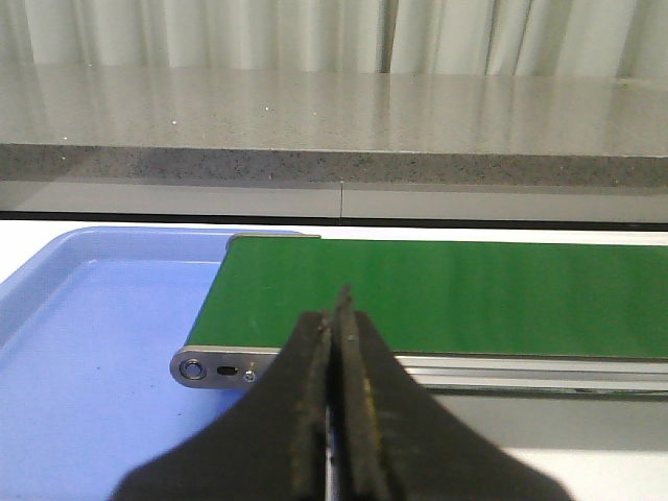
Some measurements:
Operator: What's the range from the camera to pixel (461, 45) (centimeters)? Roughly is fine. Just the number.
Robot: 112
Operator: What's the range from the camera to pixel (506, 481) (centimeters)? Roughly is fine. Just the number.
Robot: 6
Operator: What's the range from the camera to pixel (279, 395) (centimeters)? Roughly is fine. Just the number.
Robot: 8
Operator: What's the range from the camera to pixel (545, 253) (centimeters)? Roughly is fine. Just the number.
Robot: 42
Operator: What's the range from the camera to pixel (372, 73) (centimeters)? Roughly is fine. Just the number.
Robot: 112
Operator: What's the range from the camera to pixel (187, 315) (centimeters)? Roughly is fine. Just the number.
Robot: 45
